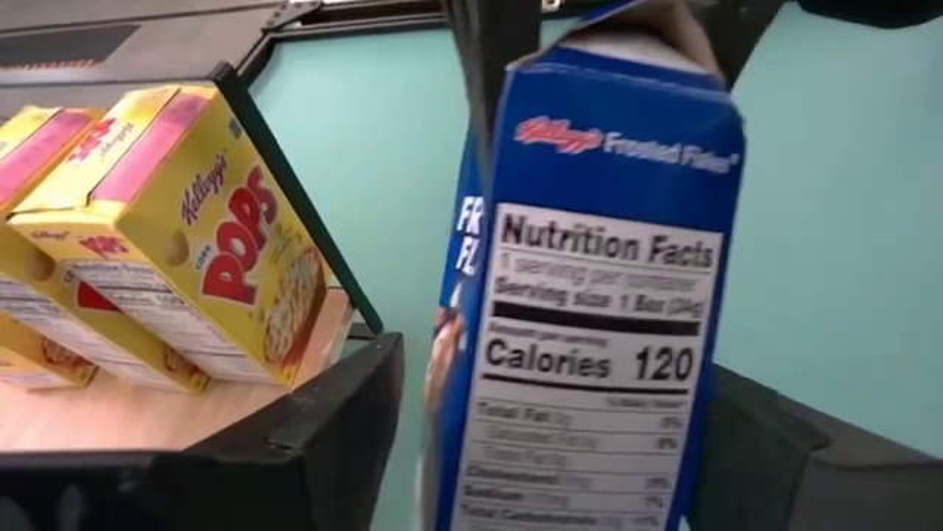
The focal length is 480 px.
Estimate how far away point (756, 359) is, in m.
0.251
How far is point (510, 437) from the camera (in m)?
0.070
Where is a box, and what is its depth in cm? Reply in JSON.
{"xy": [158, 213], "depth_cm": 15.5}
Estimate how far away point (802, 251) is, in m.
0.285
